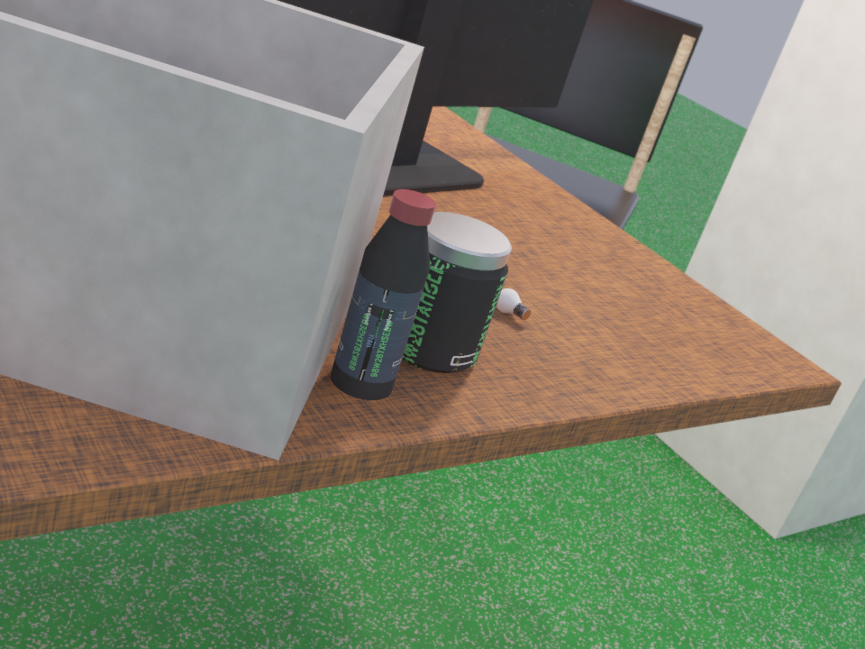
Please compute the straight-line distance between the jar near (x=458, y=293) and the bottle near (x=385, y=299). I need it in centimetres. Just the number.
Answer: 8.2
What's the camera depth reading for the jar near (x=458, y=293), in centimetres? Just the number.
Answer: 75.4
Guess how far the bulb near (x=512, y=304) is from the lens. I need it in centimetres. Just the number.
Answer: 91.0
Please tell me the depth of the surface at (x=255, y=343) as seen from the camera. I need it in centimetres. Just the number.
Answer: 60.3
